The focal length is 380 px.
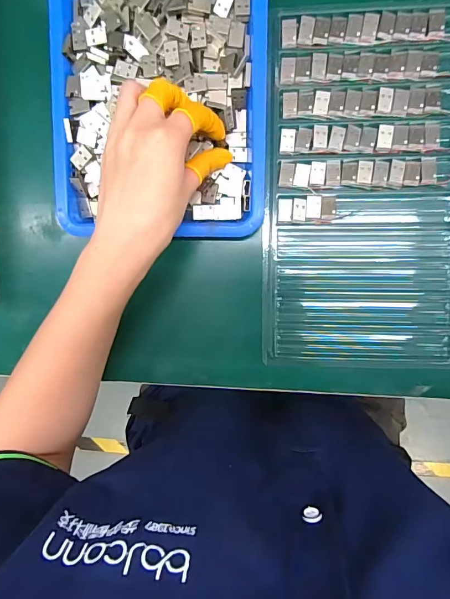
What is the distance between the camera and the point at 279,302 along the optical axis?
0.332 m

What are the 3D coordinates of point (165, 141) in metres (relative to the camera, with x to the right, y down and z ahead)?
(-0.038, -0.102, 0.245)

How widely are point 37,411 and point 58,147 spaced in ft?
0.693

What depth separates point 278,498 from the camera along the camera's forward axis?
222 mm

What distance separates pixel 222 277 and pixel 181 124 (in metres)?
0.137

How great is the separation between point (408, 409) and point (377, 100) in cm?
103.1

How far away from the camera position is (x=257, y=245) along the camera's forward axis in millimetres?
335

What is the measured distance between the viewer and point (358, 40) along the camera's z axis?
30.4 centimetres

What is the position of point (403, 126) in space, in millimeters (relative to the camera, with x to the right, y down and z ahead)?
(145, -140, 309)

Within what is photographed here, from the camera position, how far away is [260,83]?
0.980 ft

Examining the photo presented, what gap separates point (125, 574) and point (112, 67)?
343 millimetres

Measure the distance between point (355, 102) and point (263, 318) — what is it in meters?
0.193

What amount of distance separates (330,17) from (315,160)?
0.110 metres

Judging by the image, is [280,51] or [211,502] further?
[280,51]

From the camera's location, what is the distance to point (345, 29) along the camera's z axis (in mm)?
303

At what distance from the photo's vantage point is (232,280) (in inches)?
13.51

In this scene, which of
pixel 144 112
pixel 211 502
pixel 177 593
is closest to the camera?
pixel 177 593

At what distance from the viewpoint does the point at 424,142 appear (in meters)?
0.308

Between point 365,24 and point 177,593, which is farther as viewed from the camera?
point 365,24

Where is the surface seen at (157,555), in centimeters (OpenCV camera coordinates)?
(-3.3, 12.5, 18.7)

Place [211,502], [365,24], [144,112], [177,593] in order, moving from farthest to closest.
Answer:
[365,24] → [144,112] → [211,502] → [177,593]

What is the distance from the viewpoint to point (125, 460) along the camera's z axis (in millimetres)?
275
